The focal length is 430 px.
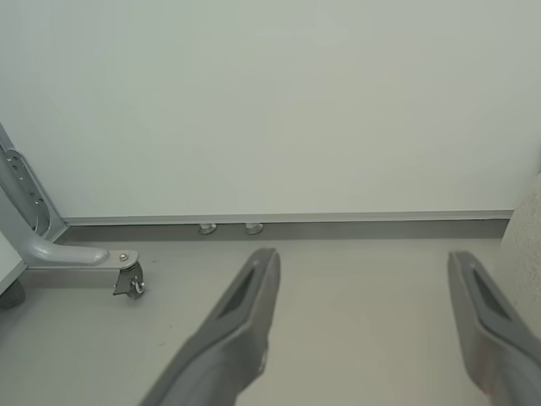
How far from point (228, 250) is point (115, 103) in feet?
1.114

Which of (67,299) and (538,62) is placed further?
(67,299)

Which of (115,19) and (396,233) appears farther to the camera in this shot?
(396,233)

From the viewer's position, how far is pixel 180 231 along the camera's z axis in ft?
3.381

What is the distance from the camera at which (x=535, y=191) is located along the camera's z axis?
0.389m

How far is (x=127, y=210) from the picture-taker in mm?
947

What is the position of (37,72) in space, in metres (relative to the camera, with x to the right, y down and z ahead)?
(-0.384, -0.215, 0.820)

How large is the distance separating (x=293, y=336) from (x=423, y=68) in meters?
0.462

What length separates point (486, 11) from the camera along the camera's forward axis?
0.572 metres

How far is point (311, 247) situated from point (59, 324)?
0.497 meters

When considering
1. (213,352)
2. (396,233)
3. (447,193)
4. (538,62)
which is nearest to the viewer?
(213,352)

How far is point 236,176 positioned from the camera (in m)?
0.826

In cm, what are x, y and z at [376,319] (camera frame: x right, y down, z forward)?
(17.3, 18.9, 67.4)

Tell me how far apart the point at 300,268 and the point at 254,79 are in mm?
348

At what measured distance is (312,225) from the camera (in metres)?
0.944

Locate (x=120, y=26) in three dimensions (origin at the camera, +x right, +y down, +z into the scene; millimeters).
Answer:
(-222, -266, 735)

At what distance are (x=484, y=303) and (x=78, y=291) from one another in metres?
0.959

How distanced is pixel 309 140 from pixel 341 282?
259 millimetres

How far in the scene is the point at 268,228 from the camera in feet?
3.173

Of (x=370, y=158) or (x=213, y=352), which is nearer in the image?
(x=213, y=352)

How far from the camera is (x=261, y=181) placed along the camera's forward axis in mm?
818

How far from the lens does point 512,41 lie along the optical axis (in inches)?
22.75

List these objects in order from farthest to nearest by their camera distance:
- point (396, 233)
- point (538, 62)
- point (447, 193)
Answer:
point (396, 233) → point (447, 193) → point (538, 62)
